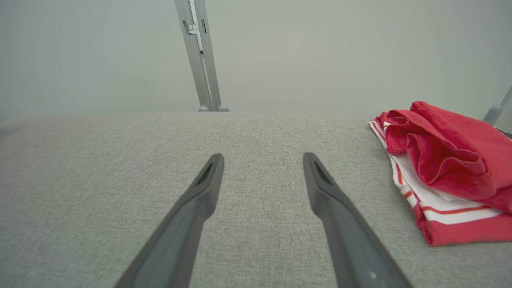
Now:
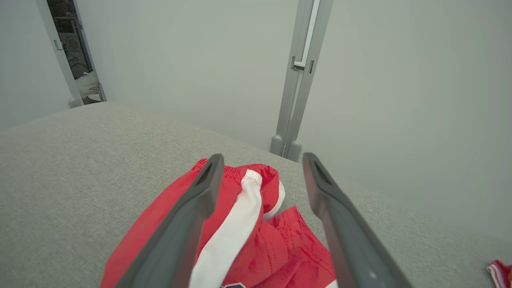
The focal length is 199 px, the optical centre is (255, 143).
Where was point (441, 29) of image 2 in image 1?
out of view
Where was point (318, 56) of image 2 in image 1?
[206, 12]
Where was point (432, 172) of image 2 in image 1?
[337, 90]
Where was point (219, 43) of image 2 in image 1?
[106, 29]
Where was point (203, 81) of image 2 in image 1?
[108, 76]
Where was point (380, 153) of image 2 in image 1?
[293, 89]
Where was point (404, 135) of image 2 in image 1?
[304, 65]
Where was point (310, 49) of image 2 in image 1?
[196, 7]
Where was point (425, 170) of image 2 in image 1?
[332, 91]
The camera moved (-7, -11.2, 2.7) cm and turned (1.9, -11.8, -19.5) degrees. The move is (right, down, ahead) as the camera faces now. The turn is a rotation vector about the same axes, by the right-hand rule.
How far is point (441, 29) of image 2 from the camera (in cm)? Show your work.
Same point in image 1: out of view, so can't triangulate
Estimated depth ≈ 40.3 cm
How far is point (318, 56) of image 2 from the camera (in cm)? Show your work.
Same point in image 1: (206, 12)
Lens distortion: small
Corrected for the turn = (206, 12) rotated by (-1.9, 11.8, 19.5) degrees = (291, 20)
Disparity in y = 20 - 56 = -36 px
Pixels from centre = 20 - 143 = -123 px
Depth = (focal length · move down - pixels from centre · move ahead) / disparity = (199 · (-11.2) - (-123) · 2.7) / (-36) = (-2228.8 - (-332.1)) / (-36) = -1896.7 / (-36) = 52.7 cm
